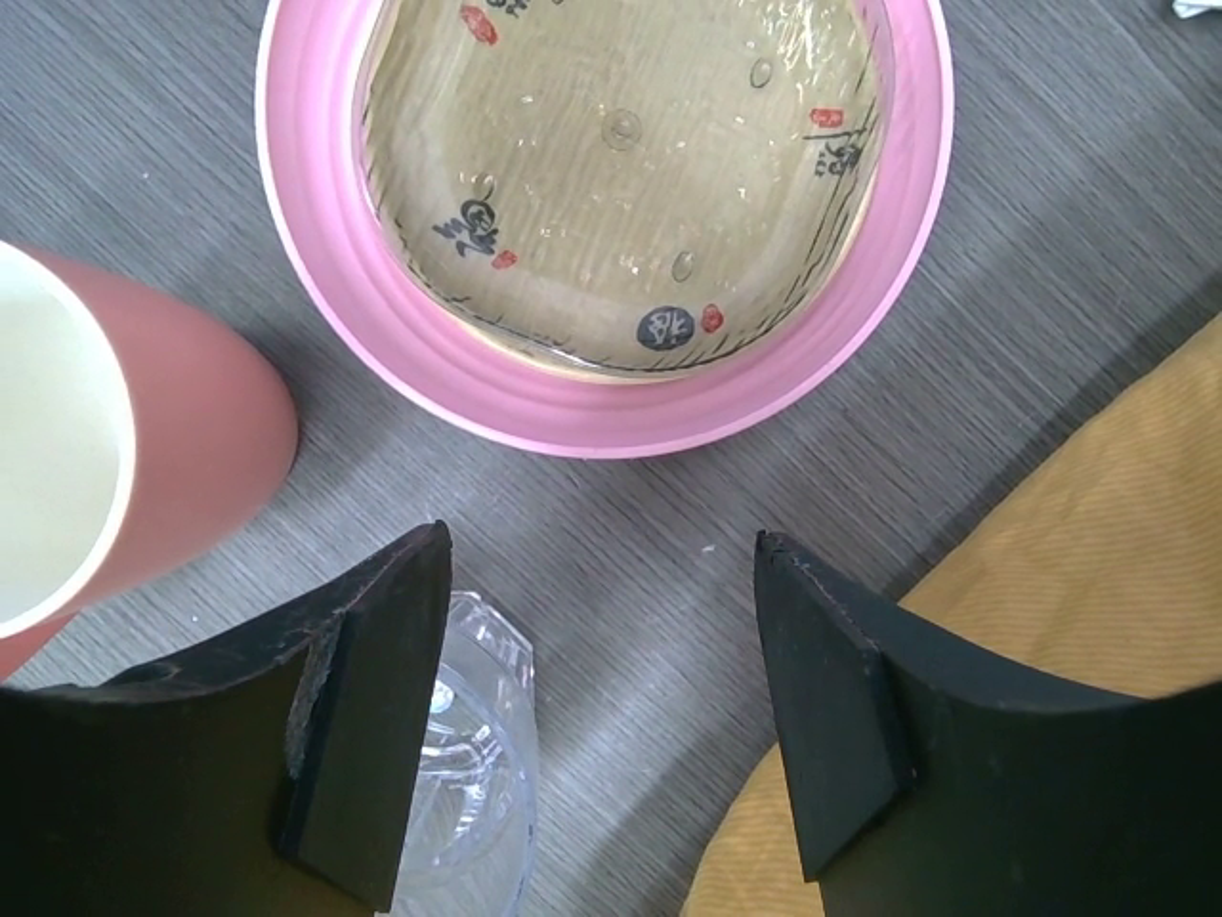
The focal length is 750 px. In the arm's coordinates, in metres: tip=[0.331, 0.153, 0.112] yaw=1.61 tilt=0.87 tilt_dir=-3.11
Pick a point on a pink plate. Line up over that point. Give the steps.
Pink plate: at (503, 400)
Spot straight below the gripper: (603, 511)
Gap right in the image ≈ -0.030 m
Gap up in the image ≈ 0.034 m
Image right, in the arm's axes = (cos(yaw), sin(yaw)) = (cos(1.61), sin(1.61)) = (-0.039, 0.999)
Image up, in the arm's axes = (-sin(yaw), cos(yaw)) = (-0.999, -0.039)
Move = gap right × image right + gap up × image up = -0.030 × (-0.039, 0.999) + 0.034 × (-0.999, -0.039) = (-0.033, -0.031) m
Target = tip + move = (0.331, 0.153) + (-0.033, -0.031) = (0.298, 0.122) m
Distance to move = √((-0.033)² + (-0.031)²) = 0.045 m
Lined up already (within 0.02 m)? 0.045 ≥ 0.02, so no
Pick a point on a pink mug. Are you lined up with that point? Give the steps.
Pink mug: at (149, 425)
Spot straight below the gripper: (603, 511)
Gap right in the image ≈ -0.090 m
Gap up in the image ≈ 0.025 m
Image right, in the arm's axes = (cos(yaw), sin(yaw)) = (cos(1.61), sin(1.61)) = (-0.039, 0.999)
Image up, in the arm's axes = (-sin(yaw), cos(yaw)) = (-0.999, -0.039)
Move = gap right × image right + gap up × image up = -0.090 × (-0.039, 0.999) + 0.025 × (-0.999, -0.039) = (-0.021, -0.091) m
Target = tip + move = (0.331, 0.153) + (-0.021, -0.091) = (0.310, 0.062) m
Distance to move = √((-0.021)² + (-0.091)²) = 0.093 m
Lined up (within 0.02 m)? 0.093 ≥ 0.02, so no
